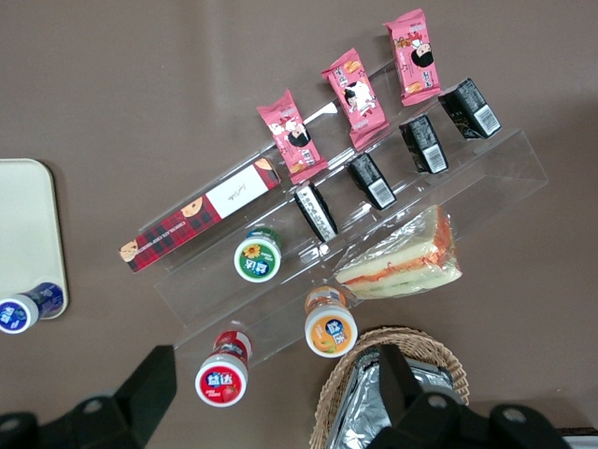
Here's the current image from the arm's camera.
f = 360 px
How far is the spot at 209,224 from where the picture was taken? In centimeters, please. Answer in JSON. Answer: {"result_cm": 47.6}
Report the depth value at the spot at 178,133. In centimeters, please. Answer in JSON. Answer: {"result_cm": 56.2}
Along the viewing direction, how far away is the tray at 28,225? In centimeters, please. Answer in JSON. Answer: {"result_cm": 58.0}
How far off is the spot at 117,126 from whoever took this picture? In centimeters, please. Answer in JSON. Answer: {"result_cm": 56.0}
Along the optical axis, what's the offset from the spot at 28,434 to the spot at 65,51? In centimeters, please. Answer in JSON. Answer: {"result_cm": 45.1}
